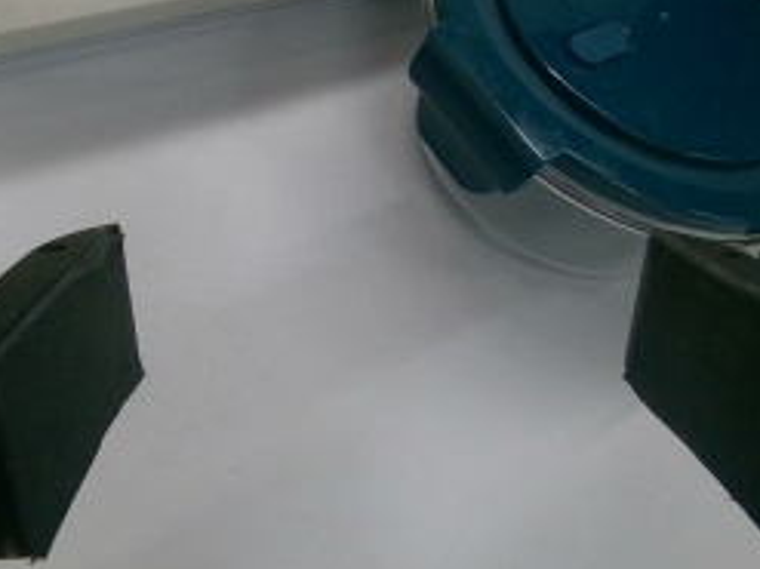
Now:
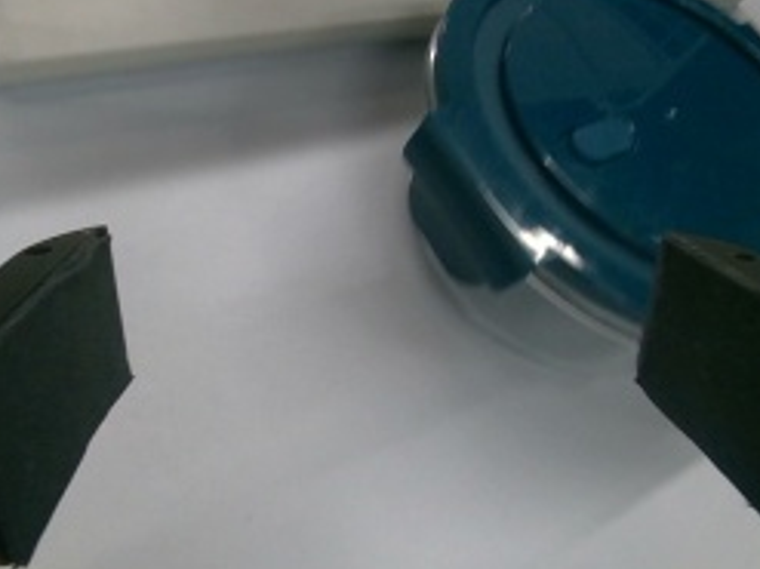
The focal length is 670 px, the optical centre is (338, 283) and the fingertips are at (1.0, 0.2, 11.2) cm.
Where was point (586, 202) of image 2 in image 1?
[587, 103]
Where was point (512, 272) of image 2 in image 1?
[520, 174]
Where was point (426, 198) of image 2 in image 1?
[433, 113]
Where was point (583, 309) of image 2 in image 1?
[590, 207]
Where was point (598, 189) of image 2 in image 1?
[598, 90]
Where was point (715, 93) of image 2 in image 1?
out of view
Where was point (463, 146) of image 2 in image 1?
[464, 58]
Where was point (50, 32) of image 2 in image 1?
[3, 7]
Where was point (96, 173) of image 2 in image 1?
[79, 142]
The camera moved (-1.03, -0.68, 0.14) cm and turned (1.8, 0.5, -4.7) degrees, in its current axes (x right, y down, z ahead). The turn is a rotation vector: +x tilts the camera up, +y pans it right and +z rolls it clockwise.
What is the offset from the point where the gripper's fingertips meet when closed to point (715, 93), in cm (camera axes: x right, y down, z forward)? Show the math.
Match in image 1: out of view, so can't triangulate
Estimated depth ~ 21.2 cm
Right of the camera = (x - centre x) * depth / focal length = (715 - 338) * 21.2 / 670 = 11.9 cm
Down from the camera = (y - centre y) * depth / focal length = (93 - 283) * 21.2 / 670 = -6.0 cm
Offset = (right, down, depth) - fingertips = (11.9, -6.0, 21.2) - (1.0, 0.2, 11.2) = (10.9, -6.2, 10.0) cm
Between the fingers? no
